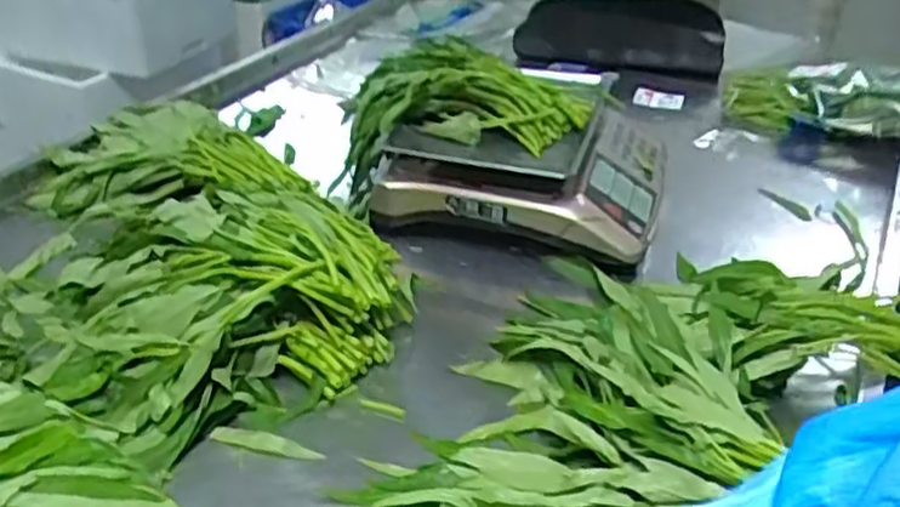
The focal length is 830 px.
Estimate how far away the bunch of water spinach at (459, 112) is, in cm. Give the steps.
Edges: (327, 191), (589, 98)
Physical size ≈ 35.8 cm
Size in the image = √((589 - 327)² + (191 - 98)²) = 278 px
Depth = focal length × physical size / size in the image = 830 × 35.8 / 278 = 106.9 cm
